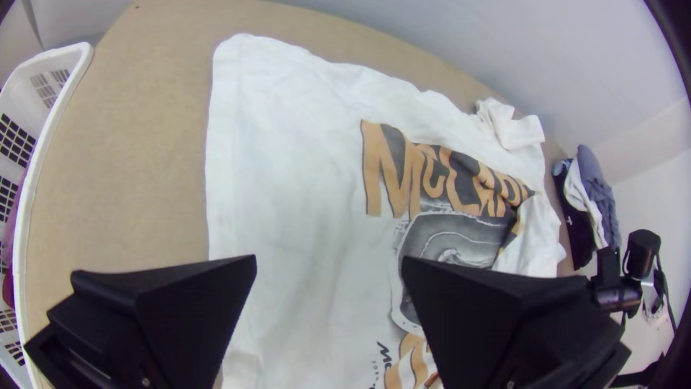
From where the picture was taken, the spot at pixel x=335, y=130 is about 25.2 cm away.
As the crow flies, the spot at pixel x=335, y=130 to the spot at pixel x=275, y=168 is 7.5 cm.
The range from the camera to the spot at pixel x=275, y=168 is 22.9 cm.
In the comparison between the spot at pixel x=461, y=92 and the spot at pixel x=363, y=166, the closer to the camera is the spot at pixel x=363, y=166.
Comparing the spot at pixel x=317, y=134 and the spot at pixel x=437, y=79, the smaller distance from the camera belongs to the spot at pixel x=317, y=134.
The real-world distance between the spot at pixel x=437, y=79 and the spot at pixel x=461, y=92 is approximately 5.8 cm.
